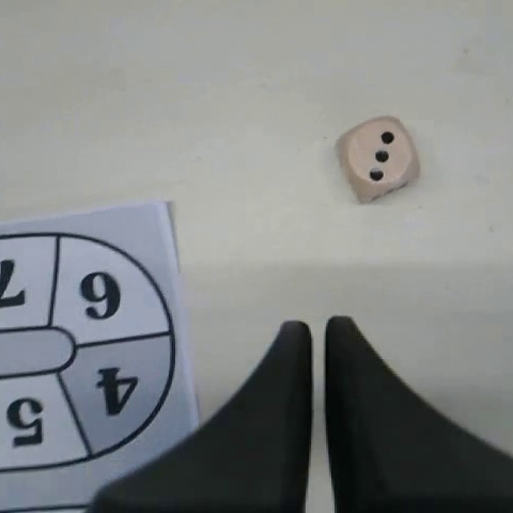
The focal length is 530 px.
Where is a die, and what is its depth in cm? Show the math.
Location: (376, 152)
Edges: (345, 173), (412, 140)
Apparent size = √((412 − 345)² + (173 − 140)²) = 75 px
Physical size ≈ 3.0 cm
Distance from the camera = focal length × physical size / apparent size = 530 × 3.0 / 75 = 21.2 cm
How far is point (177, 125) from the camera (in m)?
0.253
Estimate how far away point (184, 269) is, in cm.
25.1
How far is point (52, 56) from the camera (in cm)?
26.0
